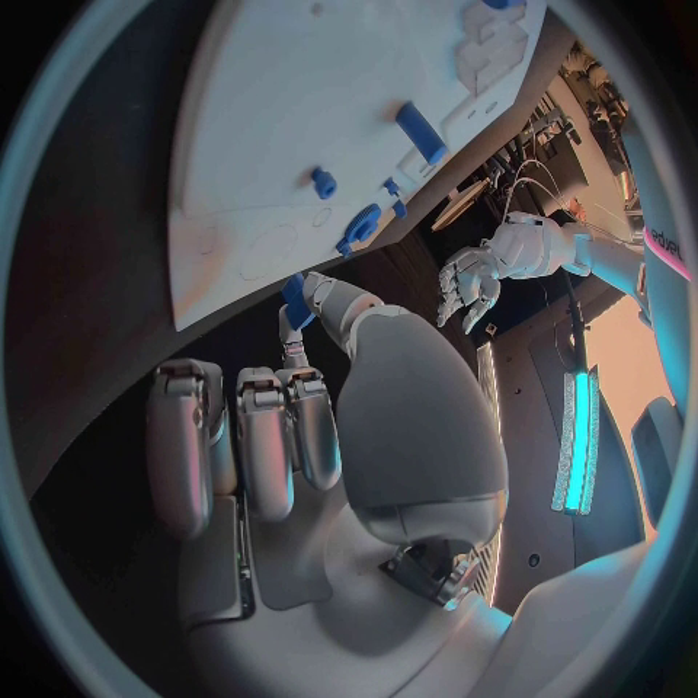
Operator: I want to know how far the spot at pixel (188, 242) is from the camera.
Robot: about 83 millimetres
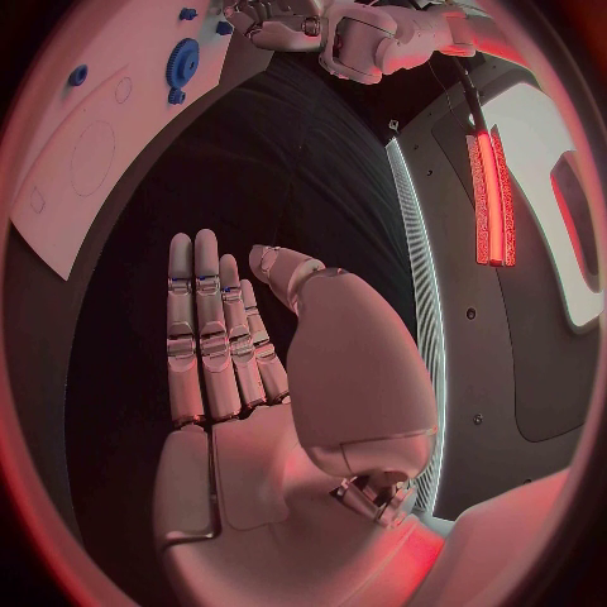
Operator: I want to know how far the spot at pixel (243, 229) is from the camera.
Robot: about 586 millimetres
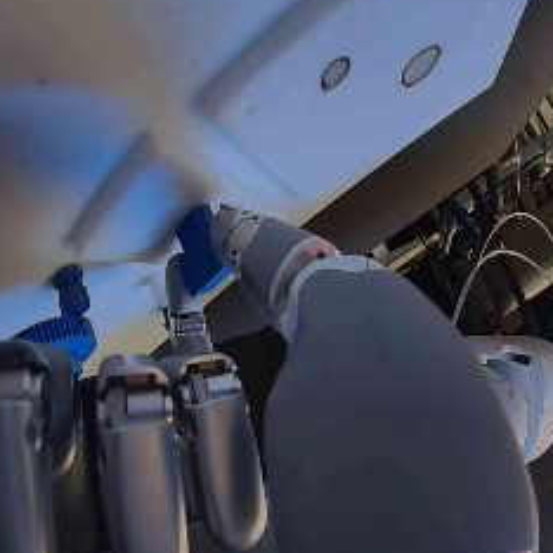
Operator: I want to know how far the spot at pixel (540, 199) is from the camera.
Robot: about 1085 millimetres
